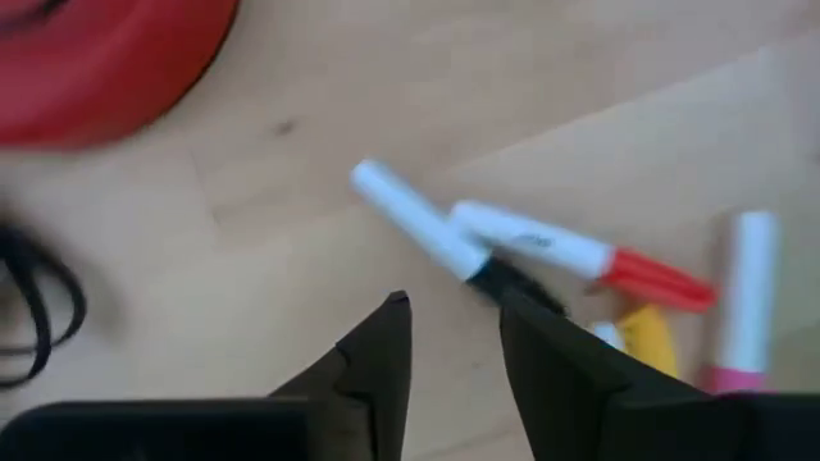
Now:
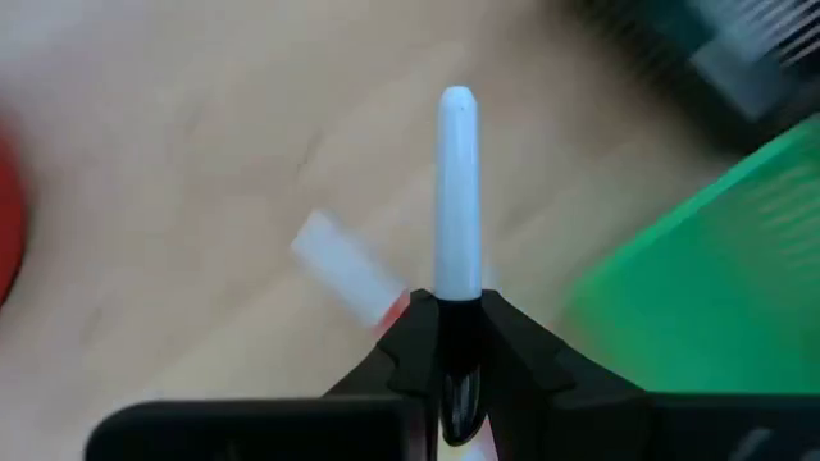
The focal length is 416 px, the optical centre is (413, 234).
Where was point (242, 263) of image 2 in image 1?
[467, 100]
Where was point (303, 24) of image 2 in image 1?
out of view
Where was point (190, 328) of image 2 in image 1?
[384, 161]
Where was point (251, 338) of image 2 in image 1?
[451, 197]
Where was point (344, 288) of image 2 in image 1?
[580, 173]
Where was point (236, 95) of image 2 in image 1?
out of view
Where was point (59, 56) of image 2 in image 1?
out of view
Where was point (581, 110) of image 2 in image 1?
out of view
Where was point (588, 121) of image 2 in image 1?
out of view
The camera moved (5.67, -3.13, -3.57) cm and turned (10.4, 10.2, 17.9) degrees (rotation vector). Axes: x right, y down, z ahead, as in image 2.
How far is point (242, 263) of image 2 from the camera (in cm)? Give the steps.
Same point in image 1: (467, 100)
Lens distortion: small
Corrected for the turn = (467, 100) rotated by (-10.4, -10.2, -17.9) degrees = (362, 180)
Shift in x = 362 - 242 = 120 px
Pixels from centre = 362 - 413 = -51 px
Depth = (focal length * move right - pixels from centre * move ahead) / shift = (416 * 5.67 - (-51) * (-3.57)) / 120 = (2358.72 - 182.07) / 120 = 2176.65 / 120 = 18.1 cm
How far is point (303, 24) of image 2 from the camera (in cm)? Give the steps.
Same point in image 1: out of view, so can't triangulate
Depth by eye: about 19.9 cm
